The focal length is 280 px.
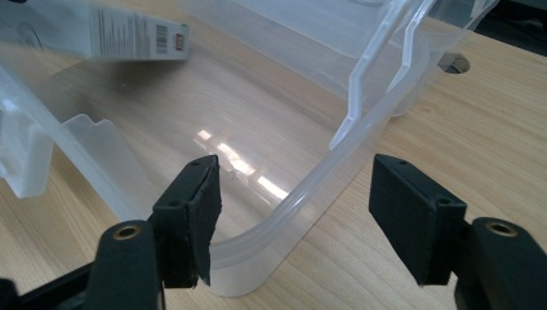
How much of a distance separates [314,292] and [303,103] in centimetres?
17.1

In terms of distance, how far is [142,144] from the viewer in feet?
0.809

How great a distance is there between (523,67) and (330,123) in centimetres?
24.7

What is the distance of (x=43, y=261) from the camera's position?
0.186m

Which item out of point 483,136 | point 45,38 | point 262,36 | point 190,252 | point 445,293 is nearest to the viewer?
point 190,252

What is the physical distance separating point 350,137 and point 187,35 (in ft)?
0.830

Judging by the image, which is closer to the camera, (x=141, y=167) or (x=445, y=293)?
(x=445, y=293)

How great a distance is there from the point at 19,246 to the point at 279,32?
1.066 feet

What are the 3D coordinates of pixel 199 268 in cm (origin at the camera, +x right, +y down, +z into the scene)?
(-1.9, 2.9, 7.2)

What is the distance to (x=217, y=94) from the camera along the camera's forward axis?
28.5 centimetres

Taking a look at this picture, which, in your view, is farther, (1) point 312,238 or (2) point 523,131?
(2) point 523,131

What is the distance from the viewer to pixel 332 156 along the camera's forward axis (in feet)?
0.388

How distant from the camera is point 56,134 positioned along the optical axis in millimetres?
117

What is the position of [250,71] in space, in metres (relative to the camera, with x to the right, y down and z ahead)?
(-0.024, -0.091, 0.308)

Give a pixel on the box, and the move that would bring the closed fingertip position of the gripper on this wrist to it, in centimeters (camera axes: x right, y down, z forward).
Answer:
[116,32], offset (-14.5, -11.3, 13.0)

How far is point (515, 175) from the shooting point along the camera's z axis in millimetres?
231

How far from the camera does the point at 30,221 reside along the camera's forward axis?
202 mm

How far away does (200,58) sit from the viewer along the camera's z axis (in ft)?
1.051
